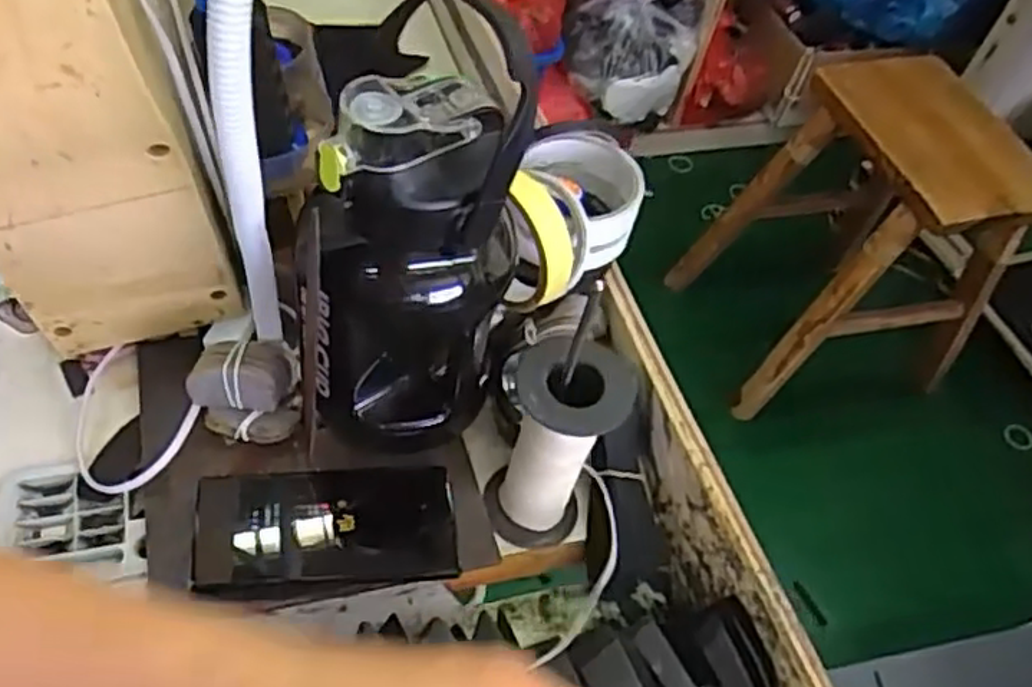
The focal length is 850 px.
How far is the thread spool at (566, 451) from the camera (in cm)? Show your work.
Opposite edges: (611, 349), (498, 532)
Actual span ~ 12.2 cm
Span in pixels = sqrt((611 - 498)**2 + (532 - 349)**2) = 215 px
Depth = focal length * actual span / span in pixels = 850 * 12.2 / 215 = 48.2 cm
